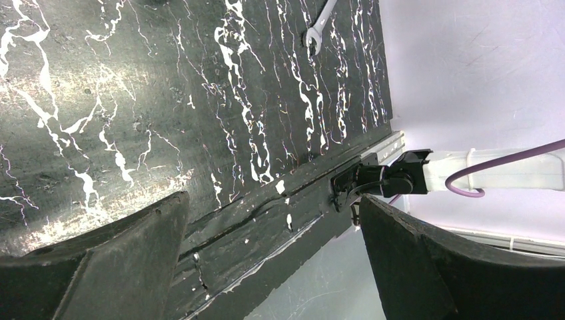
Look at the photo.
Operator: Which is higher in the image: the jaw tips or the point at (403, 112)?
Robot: The point at (403, 112) is higher in the image.
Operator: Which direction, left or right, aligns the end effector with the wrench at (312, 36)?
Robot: Horizontally, the wrench at (312, 36) is offset from the gripper to the right.
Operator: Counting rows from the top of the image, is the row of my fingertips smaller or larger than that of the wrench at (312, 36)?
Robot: The row number is larger for the fingertips.
